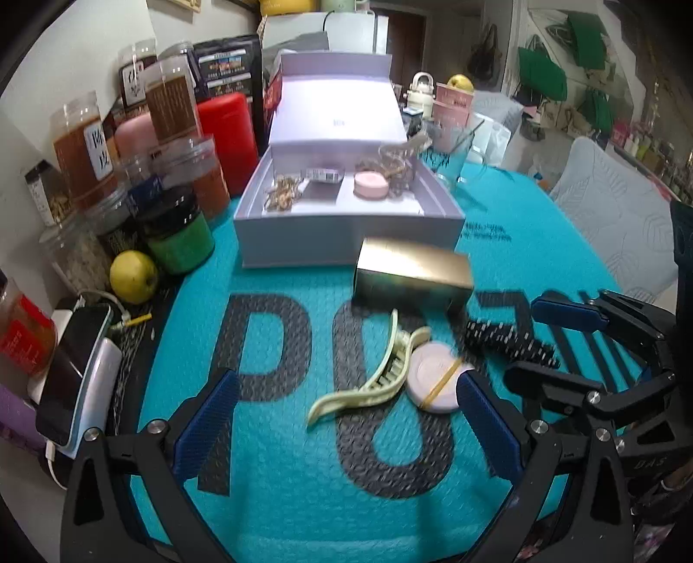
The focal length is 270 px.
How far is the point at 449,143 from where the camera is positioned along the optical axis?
322mm

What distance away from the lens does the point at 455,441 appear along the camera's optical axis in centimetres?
15.3

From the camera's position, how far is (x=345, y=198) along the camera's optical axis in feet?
1.141

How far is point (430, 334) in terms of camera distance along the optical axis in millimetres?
201

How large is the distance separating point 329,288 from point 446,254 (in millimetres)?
110

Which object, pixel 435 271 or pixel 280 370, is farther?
pixel 435 271

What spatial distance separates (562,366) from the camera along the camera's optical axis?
188 mm

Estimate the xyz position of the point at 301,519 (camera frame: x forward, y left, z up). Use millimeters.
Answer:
(116, 26, -138)

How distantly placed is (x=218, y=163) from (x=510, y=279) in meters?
0.372

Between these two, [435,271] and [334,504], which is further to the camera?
[435,271]

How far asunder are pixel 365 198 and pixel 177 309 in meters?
0.272

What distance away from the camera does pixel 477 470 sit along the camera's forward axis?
5.36 inches

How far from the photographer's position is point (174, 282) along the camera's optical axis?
0.802ft

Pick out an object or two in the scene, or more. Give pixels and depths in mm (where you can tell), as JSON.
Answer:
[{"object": "round pink compact", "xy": [435, 377], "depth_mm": 174}, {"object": "open lilac box", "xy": [347, 243], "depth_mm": 245}, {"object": "red canister", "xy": [225, 138], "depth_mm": 286}, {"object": "padded chair", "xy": [615, 207]}, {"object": "yellow fruit", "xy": [132, 277], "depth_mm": 196}, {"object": "phone", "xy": [73, 372]}]

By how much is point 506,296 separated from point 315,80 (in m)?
0.502

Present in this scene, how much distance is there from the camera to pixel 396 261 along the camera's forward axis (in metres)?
0.214

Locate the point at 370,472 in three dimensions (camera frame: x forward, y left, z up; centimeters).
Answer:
(14.0, -1.6, -11.3)

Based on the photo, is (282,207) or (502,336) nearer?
(502,336)
